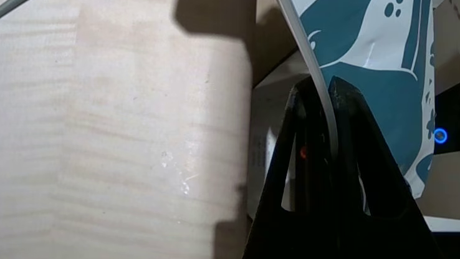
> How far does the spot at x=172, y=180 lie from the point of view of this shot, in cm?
about 30.3 cm
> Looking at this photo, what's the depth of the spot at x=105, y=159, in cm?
about 30.7 cm
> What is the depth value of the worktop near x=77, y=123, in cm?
about 31.1 cm
